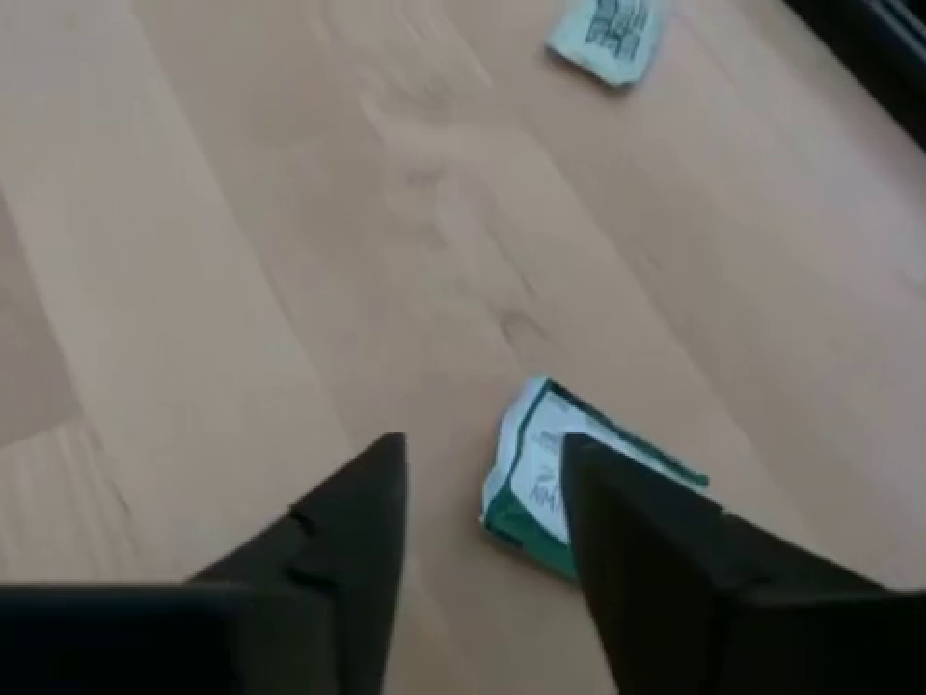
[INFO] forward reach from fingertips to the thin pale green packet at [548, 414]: 1.4 in
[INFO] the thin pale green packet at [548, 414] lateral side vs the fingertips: right
